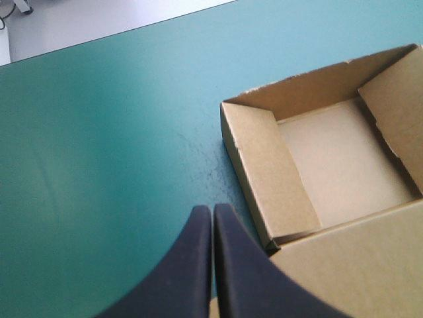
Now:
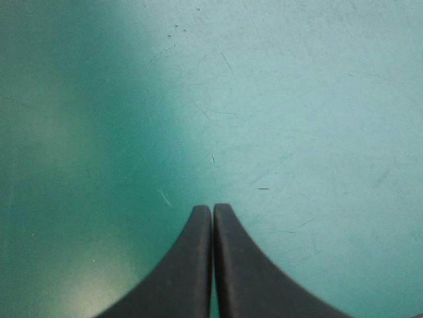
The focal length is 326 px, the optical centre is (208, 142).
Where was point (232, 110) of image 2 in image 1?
out of view
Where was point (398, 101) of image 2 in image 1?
out of view
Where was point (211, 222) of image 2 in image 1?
on the gripper
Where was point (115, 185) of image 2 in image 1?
out of view
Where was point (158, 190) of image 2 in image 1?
out of view
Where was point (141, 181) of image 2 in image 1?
out of view
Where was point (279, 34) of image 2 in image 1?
hidden
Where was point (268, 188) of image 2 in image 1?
out of view
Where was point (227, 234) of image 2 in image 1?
on the gripper
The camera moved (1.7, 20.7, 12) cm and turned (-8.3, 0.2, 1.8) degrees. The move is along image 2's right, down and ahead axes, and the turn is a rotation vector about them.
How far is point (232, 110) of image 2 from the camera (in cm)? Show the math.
Same point in image 1: out of view, so can't triangulate
Depth by eye ≈ 30.6 cm
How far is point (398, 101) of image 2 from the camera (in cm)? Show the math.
Same point in image 1: out of view, so can't triangulate
Depth by eye ≈ 29.4 cm
